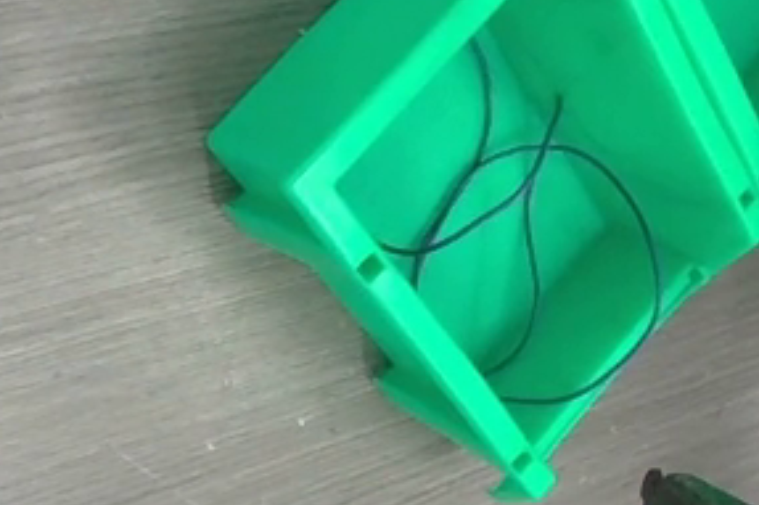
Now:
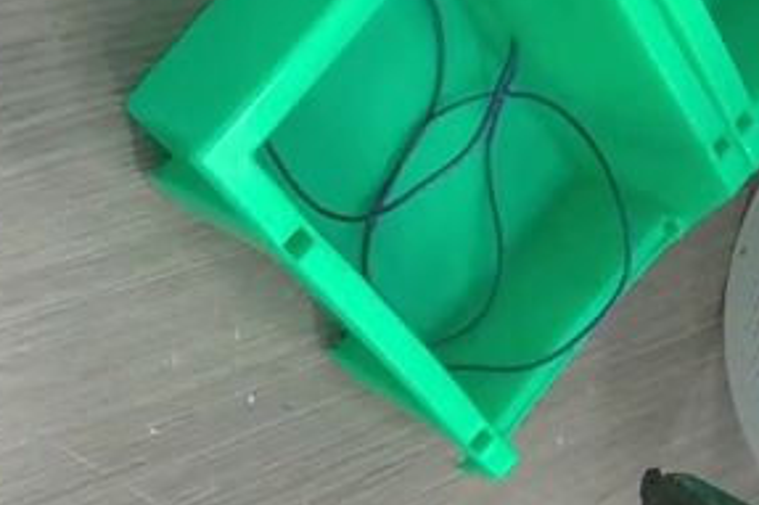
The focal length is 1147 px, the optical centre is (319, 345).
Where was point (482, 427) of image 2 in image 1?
[524, 448]
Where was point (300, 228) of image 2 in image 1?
[372, 254]
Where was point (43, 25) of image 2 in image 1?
[137, 65]
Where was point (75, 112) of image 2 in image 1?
[160, 145]
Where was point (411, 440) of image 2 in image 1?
[447, 469]
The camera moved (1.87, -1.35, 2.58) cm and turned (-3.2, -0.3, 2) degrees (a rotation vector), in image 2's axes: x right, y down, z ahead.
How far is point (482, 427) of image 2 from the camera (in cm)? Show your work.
Match in image 1: (524, 448)
Lens distortion: small
With the camera's turn undone = (524, 448) rotated by (3.2, 0.3, -2) degrees = (532, 376)
Shift in y = 376 - 427 = -51 px
Pixels from centre = 376 - 345 = 31 px
Depth = (focal length · move down - pixels from centre · move ahead) / shift = (1147 · (-1.35) - 31 · 2.58) / (-51) = (-1548.45 - 79.98) / (-51) = -1628.43 / (-51) = 31.9 cm
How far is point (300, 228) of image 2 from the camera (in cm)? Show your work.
Match in image 1: (372, 254)
Lens distortion: small
With the camera's turn undone = (372, 254) rotated by (3.2, 0.3, -2) degrees = (374, 187)
Shift in x = 374 - 300 = 74 px
Pixels from centre = 374 - 319 = 55 px
Depth = (focal length · move right - pixels from centre · move ahead) / shift = (1147 · 1.87 - 55 · 2.58) / 74 = (2144.89 - 141.9) / 74 = 2002.99 / 74 = 27.1 cm
